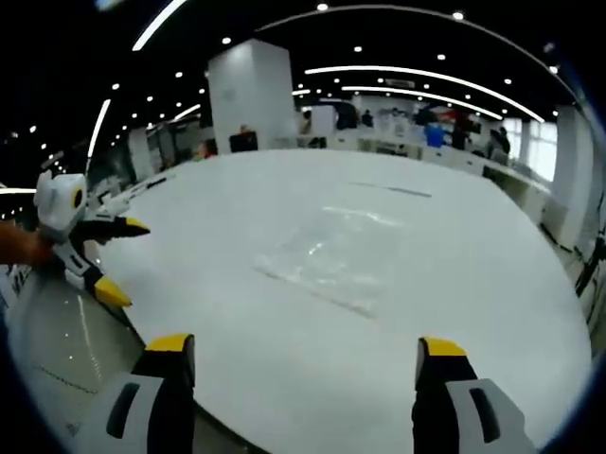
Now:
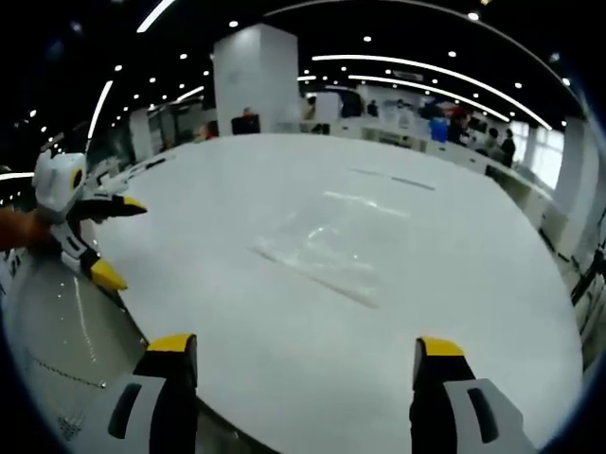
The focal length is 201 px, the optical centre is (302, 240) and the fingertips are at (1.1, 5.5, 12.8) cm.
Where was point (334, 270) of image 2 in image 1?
[335, 284]
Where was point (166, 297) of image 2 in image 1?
[170, 314]
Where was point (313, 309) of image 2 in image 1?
[315, 323]
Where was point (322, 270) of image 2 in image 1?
[323, 285]
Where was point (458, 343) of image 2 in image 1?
[460, 344]
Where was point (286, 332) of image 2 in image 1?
[288, 345]
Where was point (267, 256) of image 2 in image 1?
[270, 275]
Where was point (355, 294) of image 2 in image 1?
[356, 306]
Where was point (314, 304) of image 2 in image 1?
[316, 317]
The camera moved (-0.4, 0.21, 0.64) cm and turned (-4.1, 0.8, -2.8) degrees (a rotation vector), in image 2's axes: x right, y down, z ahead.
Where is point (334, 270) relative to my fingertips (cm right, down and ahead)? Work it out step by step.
Match in image 1: (335, 284)
Lens distortion: small
Corrected for the turn = (335, 284) rotated by (4.1, -0.8, 2.8) degrees = (330, 271)
Disparity in x = 330 − 334 = -4 px, too small to triangulate
Depth ≈ 23.4 cm
Right of the camera = (x − centre x) × depth ÷ focal length = (334 − 302) × 23.4 ÷ 201 = 3.7 cm
Down from the camera = (y − centre y) × depth ÷ focal length = (270 − 240) × 23.4 ÷ 201 = 3.5 cm
Offset = (right, down, depth) − fingertips = (3.7, 3.5, 23.4) − (1.1, 5.5, 12.8) = (2.6, -2.0, 10.6) cm
Between the fingers? no
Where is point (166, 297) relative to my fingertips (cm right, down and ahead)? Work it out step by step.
Match in image 1: (170, 314)
Lens distortion: too large to triangulate
Depth ≈ 19.5 cm
Right of the camera ≈ -16.5 cm
Down from the camera ≈ 6.9 cm
Offset = (right, down, depth) − fingertips = (-16.5, 6.9, 19.5) − (1.1, 5.5, 12.8) = (-17.6, 1.4, 6.7) cm
Between the fingers? no
